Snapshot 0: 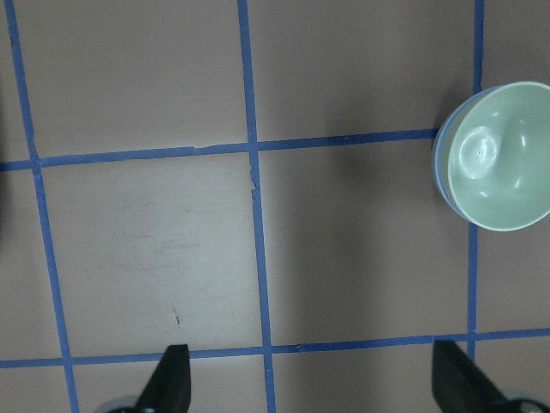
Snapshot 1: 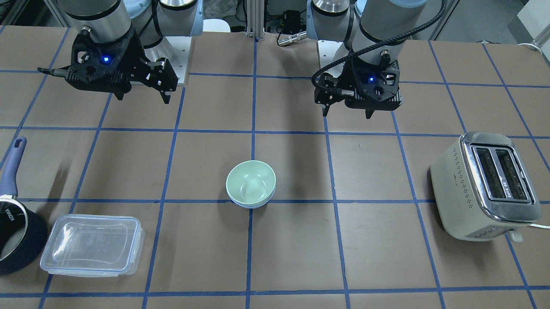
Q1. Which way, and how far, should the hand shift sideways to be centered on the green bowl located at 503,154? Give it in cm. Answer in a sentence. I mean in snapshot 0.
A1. With respect to the gripper tips, the lateral displacement of the green bowl located at 503,154 is 22.7 centimetres to the right.

